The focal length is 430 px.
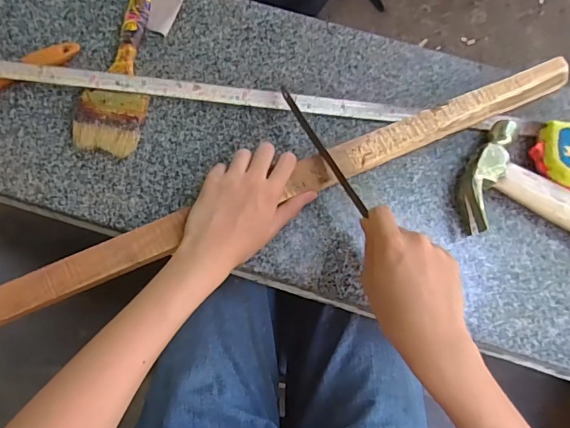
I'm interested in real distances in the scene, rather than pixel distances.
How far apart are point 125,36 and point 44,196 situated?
196 millimetres

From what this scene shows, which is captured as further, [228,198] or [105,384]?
[228,198]

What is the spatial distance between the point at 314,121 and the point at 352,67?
0.263 ft

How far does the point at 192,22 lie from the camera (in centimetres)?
49.5

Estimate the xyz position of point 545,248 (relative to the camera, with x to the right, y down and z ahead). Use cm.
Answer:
(25.8, 3.7, 48.6)

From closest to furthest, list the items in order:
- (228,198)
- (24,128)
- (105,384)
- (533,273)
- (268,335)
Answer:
1. (105,384)
2. (228,198)
3. (24,128)
4. (533,273)
5. (268,335)

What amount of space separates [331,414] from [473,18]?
5.781 feet

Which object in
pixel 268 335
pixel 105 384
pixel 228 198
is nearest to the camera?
pixel 105 384

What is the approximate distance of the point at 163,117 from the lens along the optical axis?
18.07 inches

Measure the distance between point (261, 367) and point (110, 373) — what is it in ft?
0.786

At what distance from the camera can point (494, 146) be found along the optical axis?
47.7 centimetres

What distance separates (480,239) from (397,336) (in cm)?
18.3

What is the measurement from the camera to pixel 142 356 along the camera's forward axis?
30.9cm

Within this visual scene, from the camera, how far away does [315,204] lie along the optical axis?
46.1 cm

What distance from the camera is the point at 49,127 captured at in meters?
0.436

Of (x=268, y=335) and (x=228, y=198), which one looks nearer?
(x=228, y=198)

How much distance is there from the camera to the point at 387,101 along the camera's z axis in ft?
1.662

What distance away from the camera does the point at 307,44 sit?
509 millimetres

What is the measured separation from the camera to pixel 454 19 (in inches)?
70.16

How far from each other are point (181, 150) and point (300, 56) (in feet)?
0.569

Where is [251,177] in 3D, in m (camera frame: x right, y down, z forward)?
(-0.034, -0.033, 0.402)

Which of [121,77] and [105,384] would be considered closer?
[105,384]

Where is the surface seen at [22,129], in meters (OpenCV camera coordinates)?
(-0.283, -0.091, 0.431)
